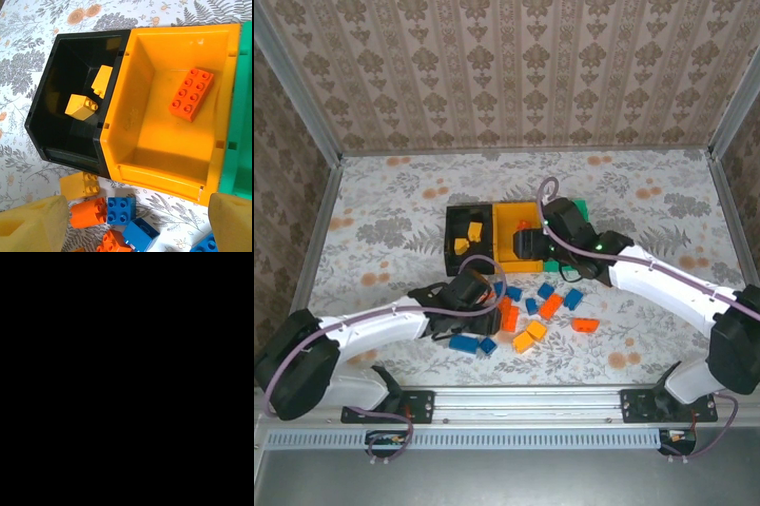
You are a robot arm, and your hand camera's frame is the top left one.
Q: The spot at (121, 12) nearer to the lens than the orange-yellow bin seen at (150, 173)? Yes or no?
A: no
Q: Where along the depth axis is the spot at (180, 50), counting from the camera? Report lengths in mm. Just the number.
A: 242
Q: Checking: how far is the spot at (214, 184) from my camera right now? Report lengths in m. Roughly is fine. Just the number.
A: 0.18
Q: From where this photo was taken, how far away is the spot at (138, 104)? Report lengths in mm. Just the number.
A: 266
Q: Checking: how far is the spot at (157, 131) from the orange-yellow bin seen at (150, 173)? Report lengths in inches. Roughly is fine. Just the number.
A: 3
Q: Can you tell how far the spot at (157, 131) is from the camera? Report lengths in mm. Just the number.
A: 275
